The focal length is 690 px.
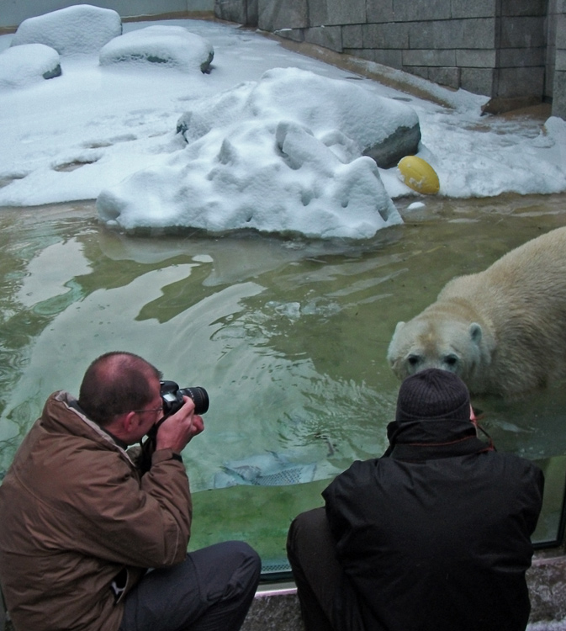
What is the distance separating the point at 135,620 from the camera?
5.11 feet

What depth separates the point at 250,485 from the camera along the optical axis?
2.56 metres

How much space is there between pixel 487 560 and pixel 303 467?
134 cm

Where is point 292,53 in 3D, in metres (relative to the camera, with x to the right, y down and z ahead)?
(0.17, -4.73, 12.43)

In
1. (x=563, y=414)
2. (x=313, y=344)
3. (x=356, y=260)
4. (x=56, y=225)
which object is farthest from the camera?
(x=56, y=225)

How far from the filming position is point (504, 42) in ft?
30.0

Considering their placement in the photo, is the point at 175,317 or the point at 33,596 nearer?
the point at 33,596

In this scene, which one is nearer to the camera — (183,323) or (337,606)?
(337,606)

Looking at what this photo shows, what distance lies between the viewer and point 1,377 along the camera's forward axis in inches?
137

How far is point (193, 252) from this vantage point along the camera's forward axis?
525 centimetres

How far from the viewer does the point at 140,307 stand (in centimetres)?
423

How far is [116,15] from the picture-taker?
12.6 meters

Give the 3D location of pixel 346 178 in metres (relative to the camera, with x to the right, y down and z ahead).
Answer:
(0.53, -1.14, 5.75)

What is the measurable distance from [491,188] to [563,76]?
2316mm

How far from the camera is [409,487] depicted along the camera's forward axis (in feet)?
4.85

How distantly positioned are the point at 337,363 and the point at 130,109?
23.7 feet

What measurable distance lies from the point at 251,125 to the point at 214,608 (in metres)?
5.50

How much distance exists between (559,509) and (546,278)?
1493 mm

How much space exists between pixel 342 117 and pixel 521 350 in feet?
14.3

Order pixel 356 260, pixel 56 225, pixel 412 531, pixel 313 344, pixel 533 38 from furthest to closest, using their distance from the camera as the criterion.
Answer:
pixel 533 38 > pixel 56 225 > pixel 356 260 > pixel 313 344 > pixel 412 531

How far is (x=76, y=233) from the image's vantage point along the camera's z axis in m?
5.75

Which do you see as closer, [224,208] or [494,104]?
[224,208]

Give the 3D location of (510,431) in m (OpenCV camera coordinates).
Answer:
(1.00, 0.51, 3.03)
